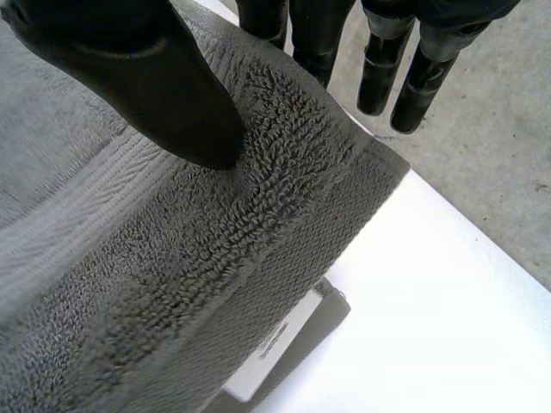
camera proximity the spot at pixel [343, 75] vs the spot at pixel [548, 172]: The spot at pixel [548, 172]
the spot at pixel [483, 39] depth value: 50.8cm
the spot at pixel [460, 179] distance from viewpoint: 56.4cm
